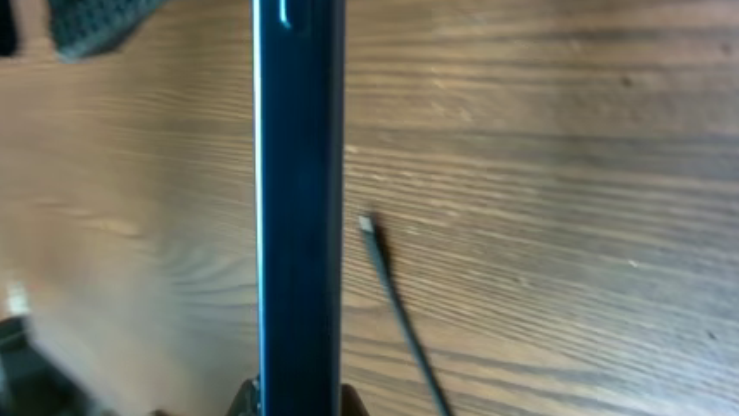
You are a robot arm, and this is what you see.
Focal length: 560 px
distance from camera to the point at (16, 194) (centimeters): 66.0
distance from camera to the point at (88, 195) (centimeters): 50.4
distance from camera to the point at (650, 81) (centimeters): 17.9
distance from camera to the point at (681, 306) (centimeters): 19.3
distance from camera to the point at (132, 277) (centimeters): 49.0
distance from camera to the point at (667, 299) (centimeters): 19.5
